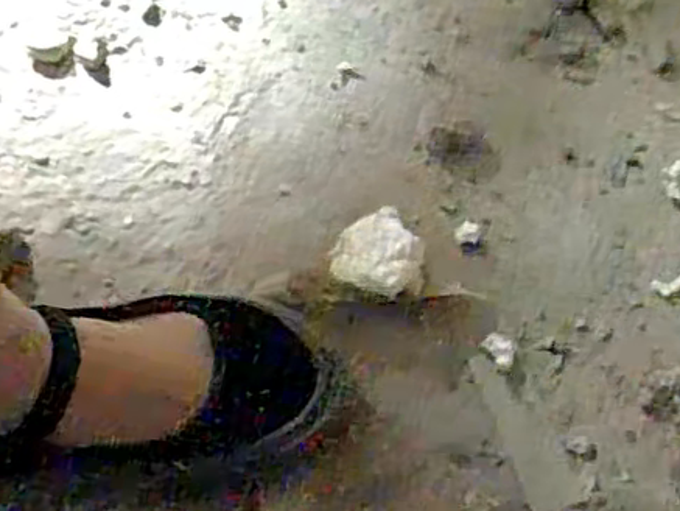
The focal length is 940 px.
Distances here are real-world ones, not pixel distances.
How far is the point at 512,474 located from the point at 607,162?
0.692ft

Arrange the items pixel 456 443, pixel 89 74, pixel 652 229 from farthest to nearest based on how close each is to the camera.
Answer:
pixel 89 74
pixel 652 229
pixel 456 443

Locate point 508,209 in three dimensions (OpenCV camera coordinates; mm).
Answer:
(103, -28, 573)

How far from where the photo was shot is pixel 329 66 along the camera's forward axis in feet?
2.060

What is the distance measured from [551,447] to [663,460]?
59 millimetres

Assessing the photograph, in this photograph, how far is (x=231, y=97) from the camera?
2.021ft

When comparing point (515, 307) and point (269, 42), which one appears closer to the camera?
point (515, 307)

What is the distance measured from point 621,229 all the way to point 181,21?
32.2 cm

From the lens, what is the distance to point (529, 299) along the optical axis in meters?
0.538

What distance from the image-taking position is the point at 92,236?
56.4cm

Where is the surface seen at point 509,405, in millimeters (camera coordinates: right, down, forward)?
(92, 82, 509)

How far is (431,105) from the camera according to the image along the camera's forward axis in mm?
613

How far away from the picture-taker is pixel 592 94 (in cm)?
61.6

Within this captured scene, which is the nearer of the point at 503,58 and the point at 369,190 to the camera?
the point at 369,190

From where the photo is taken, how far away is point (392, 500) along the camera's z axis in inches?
18.94

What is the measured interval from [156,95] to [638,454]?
0.367 meters

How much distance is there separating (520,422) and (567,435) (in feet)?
0.084

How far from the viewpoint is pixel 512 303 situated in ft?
1.757

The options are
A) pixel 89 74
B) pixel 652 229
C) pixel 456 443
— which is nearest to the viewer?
pixel 456 443

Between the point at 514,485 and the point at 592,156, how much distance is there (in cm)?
21.8

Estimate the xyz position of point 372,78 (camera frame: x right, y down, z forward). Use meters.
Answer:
(0.022, -0.117, 0.624)

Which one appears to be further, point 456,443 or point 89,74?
point 89,74

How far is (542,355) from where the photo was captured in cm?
52.3
